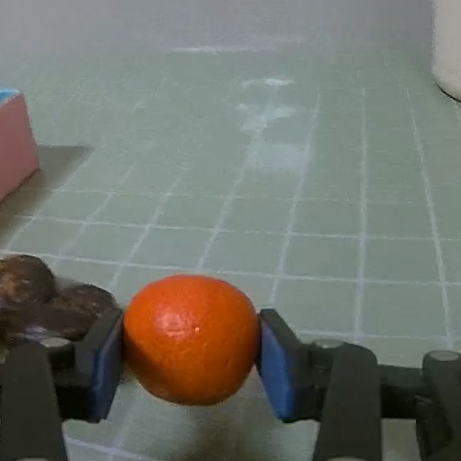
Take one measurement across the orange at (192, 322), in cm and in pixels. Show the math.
Actual span ≈ 3.1 cm
Opposite edges: (192, 275), (192, 406)
Apparent span = 406 - 275 = 131 px
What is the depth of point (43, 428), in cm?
6.6
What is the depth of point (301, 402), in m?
0.09
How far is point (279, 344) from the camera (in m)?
0.10
